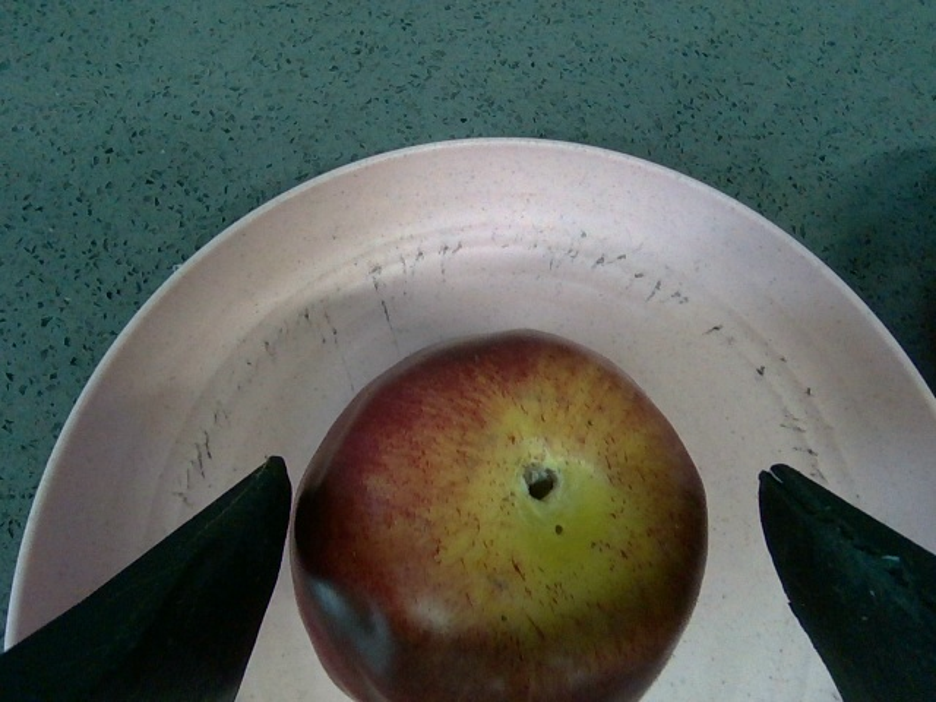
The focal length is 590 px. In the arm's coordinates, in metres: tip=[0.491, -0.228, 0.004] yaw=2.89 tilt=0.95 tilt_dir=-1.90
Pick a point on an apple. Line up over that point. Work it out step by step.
Apple: at (497, 512)
Where the gripper would land: (518, 482)
Error right in the image ≈ -0.006 m
Error up in the image ≈ -0.008 m
Image right, in the arm's axes = (cos(yaw), sin(yaw)) = (cos(2.89), sin(2.89)) = (-0.969, 0.249)
Image up, in the arm's axes = (-sin(yaw), cos(yaw)) = (-0.249, -0.969)
Move = error right × image right + error up × image up = -0.006 × (-0.969, 0.249) + (-0.008) × (-0.249, -0.969) = (0.008, 0.006) m
Target = tip + move = (0.491, -0.228) + (0.008, 0.006) = (0.499, -0.222) m
Length of the move = √(0.008² + 0.006²) = 0.010 m
Lined up before moving (within 0.02 m)? 0.010 < 0.02, so yes
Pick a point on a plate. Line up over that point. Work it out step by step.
Plate: at (439, 220)
Where the gripper would land: (518, 482)
Error right in the image ≈ -0.013 m
Error up in the image ≈ 0.084 m
Image right, in the arm's axes = (cos(yaw), sin(yaw)) = (cos(2.89), sin(2.89)) = (-0.969, 0.249)
Image up, in the arm's axes = (-sin(yaw), cos(yaw)) = (-0.249, -0.969)
Move = error right × image right + error up × image up = -0.013 × (-0.969, 0.249) + 0.084 × (-0.249, -0.969) = (-0.008, -0.085) m
Target = tip + move = (0.491, -0.228) + (-0.008, -0.085) = (0.483, -0.313) m
Length of the move = √((-0.008)² + (-0.085)²) = 0.085 m
Lined up before moving (within 0.02 m)? 0.085 ≥ 0.02, so no
